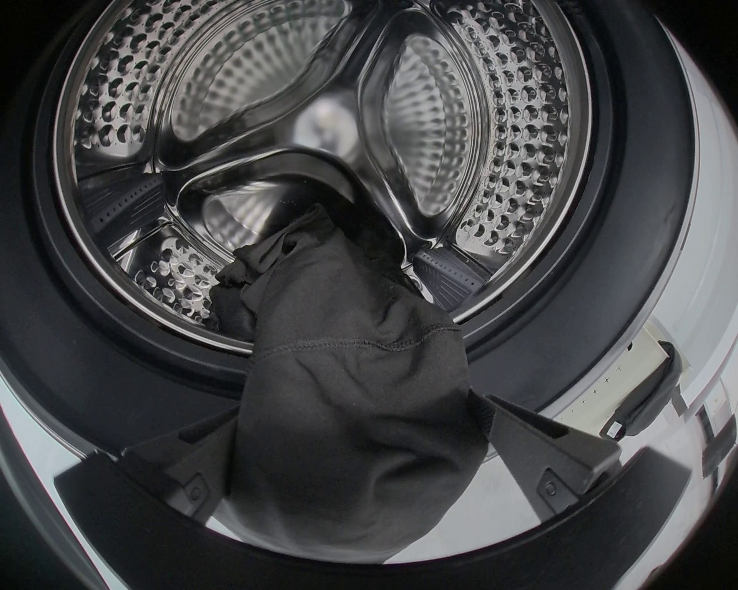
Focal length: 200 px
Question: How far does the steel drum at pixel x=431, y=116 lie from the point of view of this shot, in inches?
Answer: 9.1 in.

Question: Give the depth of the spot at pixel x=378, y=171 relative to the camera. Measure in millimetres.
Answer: 246 mm.

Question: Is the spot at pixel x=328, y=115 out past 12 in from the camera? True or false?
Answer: False.

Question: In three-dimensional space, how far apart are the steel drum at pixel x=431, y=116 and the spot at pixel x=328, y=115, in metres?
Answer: 0.162 m.

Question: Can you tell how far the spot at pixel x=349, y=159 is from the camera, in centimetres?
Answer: 22.5 cm.

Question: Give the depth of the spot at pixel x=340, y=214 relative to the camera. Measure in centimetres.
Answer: 28.9 cm.

